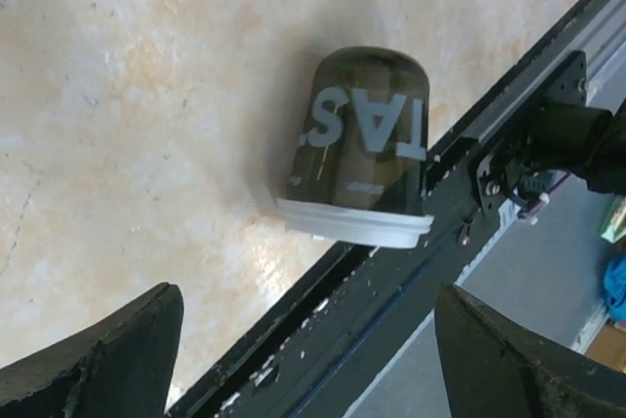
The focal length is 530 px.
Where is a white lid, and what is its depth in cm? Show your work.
Pixel: (363, 227)
Opposite edges: (286, 217), (423, 233)
Size in pixels = sqrt((423 - 286)^2 + (233 - 217)^2) = 138 px
True size: about 7.5 cm
Depth = focal length * true size / size in pixels = 530 * 7.5 / 138 = 28.8 cm
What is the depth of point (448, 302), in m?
0.135
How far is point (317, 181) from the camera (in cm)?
27.6
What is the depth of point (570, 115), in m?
0.467
